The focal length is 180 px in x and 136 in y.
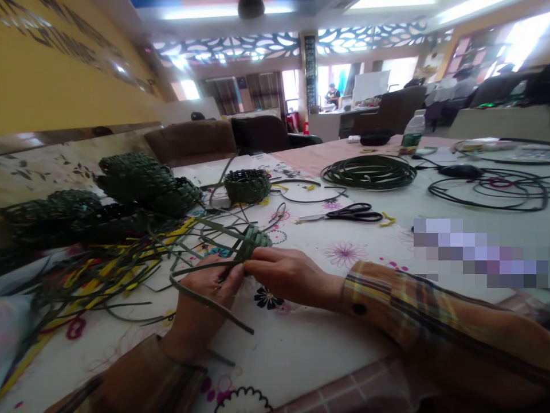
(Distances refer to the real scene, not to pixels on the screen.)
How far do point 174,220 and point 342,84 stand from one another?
7.094 m

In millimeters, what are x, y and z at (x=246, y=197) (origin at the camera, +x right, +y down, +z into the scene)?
(-90, -36, 560)

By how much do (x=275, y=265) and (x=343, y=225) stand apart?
0.890 ft

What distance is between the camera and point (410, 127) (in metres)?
0.743

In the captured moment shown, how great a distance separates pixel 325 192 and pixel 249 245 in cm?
40.6

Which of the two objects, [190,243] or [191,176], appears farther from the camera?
[191,176]

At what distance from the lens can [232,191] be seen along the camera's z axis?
56.4 centimetres

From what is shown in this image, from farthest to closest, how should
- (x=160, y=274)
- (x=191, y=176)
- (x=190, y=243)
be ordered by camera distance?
1. (x=191, y=176)
2. (x=190, y=243)
3. (x=160, y=274)

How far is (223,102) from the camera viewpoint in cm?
493.1

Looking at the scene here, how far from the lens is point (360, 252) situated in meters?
0.346

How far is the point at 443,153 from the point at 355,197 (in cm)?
59.2

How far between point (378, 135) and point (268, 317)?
1227 millimetres

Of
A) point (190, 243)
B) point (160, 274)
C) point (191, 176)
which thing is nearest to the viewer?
point (160, 274)

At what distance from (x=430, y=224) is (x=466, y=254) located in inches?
3.32

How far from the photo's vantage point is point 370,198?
53.1 cm

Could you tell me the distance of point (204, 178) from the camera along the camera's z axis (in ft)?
2.721

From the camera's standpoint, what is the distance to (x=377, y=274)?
0.251 m

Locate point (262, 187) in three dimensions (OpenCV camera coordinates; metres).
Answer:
(-0.040, -0.077, 0.552)

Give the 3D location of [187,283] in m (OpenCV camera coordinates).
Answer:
(-0.103, 0.120, 0.205)

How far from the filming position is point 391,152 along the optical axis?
0.885m

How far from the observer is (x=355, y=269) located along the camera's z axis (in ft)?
0.852
